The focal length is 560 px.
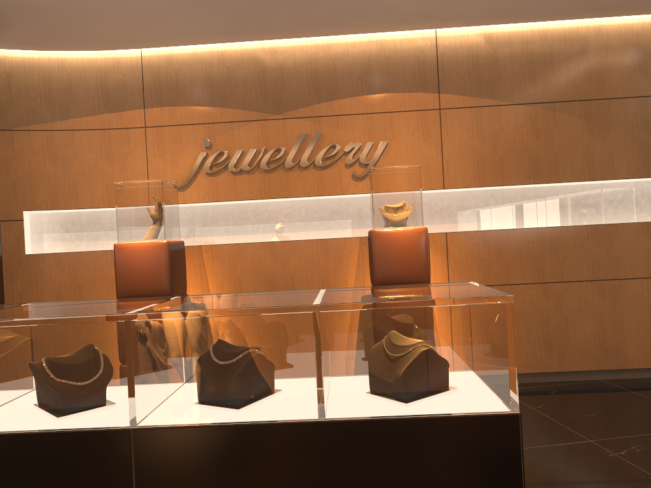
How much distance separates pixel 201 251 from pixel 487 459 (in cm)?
399

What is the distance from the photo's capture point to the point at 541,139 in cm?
521

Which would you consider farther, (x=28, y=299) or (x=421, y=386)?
(x=28, y=299)

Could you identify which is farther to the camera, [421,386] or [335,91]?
[335,91]

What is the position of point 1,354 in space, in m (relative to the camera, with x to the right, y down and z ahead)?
(-1.07, 0.36, 1.85)

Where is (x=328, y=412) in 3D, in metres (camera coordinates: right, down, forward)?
(0.01, 0.54, 1.81)

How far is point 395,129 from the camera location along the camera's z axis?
5267 mm

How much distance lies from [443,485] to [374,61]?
168 inches

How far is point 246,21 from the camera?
4757mm

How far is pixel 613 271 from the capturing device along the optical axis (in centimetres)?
519

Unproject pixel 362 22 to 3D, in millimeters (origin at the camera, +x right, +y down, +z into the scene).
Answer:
(318, -1928, 4906)

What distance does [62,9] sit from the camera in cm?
433

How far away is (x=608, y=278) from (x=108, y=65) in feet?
16.7

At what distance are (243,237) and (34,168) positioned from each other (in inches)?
80.2

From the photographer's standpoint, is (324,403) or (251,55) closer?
(324,403)

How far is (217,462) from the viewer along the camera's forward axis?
1820 mm

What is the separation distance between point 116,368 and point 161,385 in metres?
0.16

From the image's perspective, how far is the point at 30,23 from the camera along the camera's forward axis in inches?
179

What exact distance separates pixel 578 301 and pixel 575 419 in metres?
1.35

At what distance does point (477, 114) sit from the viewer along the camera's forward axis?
17.2 ft

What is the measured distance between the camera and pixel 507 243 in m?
5.23
